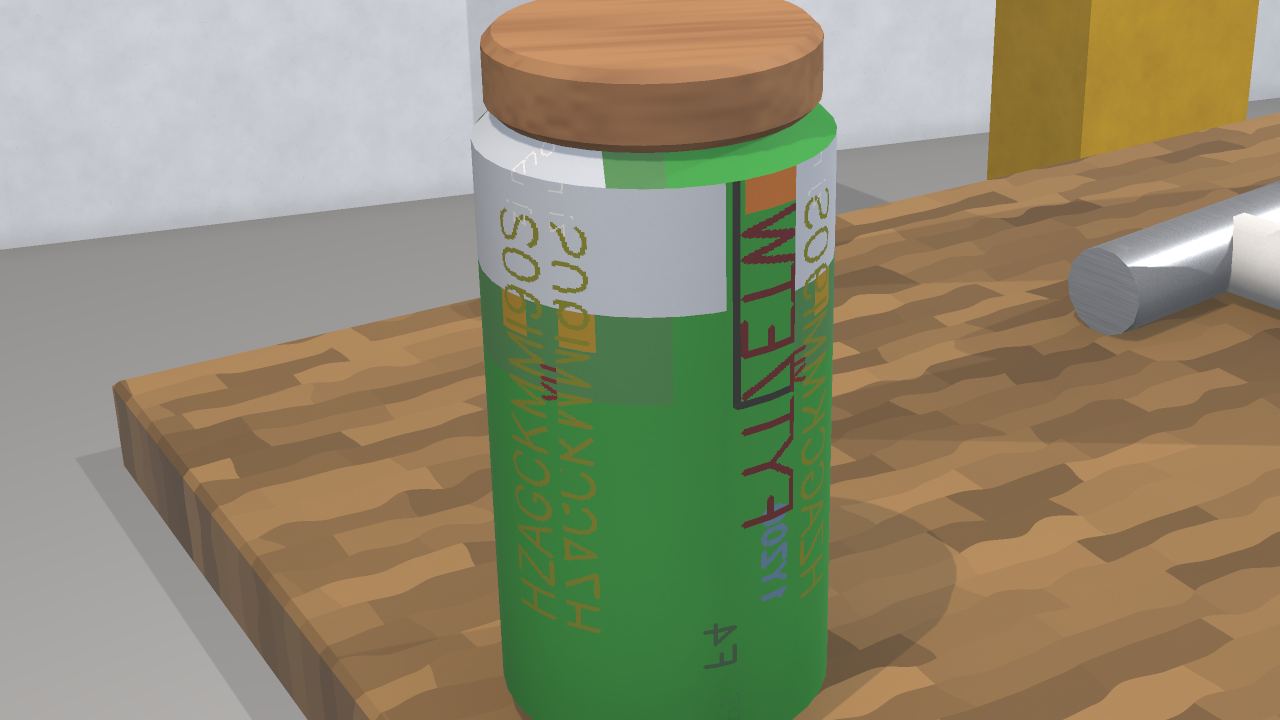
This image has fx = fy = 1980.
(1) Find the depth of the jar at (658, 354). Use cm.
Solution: 36
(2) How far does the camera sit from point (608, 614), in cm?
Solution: 38
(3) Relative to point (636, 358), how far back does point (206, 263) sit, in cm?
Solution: 239
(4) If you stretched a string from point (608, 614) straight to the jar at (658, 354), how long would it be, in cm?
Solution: 6
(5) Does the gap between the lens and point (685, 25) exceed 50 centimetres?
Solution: No.
